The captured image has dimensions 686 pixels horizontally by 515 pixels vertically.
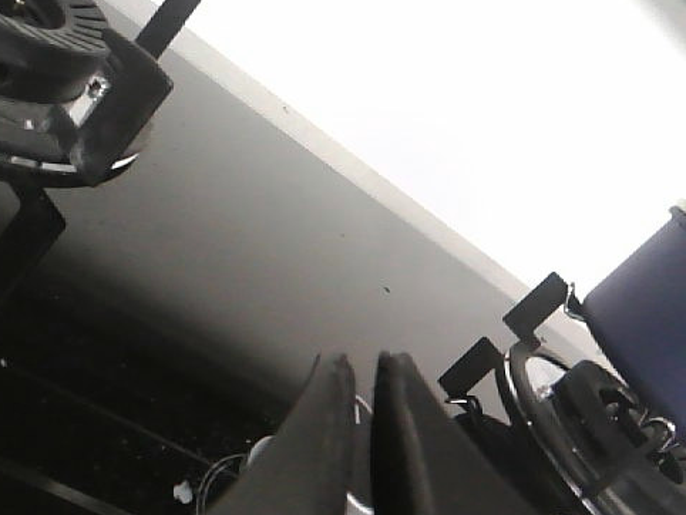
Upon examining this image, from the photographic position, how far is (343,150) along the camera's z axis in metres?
0.593

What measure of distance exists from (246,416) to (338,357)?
0.142 meters

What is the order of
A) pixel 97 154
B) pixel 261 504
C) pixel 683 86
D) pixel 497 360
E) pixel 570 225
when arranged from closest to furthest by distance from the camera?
pixel 261 504 → pixel 97 154 → pixel 497 360 → pixel 683 86 → pixel 570 225

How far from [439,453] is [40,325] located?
159mm

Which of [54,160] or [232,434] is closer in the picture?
[232,434]

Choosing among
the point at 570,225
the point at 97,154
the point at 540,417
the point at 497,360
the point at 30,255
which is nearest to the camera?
the point at 30,255

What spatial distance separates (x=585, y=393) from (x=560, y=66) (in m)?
0.292

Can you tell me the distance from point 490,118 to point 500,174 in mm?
56

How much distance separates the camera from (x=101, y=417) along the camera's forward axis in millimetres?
199

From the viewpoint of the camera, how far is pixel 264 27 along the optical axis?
546mm

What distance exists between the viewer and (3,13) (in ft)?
0.939

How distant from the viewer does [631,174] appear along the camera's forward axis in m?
0.642

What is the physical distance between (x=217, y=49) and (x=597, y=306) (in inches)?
13.56

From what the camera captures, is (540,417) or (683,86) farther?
(683,86)

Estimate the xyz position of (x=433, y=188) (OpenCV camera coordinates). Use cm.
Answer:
(8.2, -6.3, 63.2)

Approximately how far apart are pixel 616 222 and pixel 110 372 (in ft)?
1.863

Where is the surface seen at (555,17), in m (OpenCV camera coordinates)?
(0.175, -0.197, 0.560)

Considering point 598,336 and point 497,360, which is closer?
point 598,336

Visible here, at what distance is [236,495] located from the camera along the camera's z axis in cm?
7.5

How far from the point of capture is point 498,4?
55.1 centimetres

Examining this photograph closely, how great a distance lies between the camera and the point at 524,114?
0.602 meters

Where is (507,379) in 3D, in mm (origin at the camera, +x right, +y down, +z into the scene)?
(100, 73, 431)

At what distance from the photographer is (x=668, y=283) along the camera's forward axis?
1.240 ft
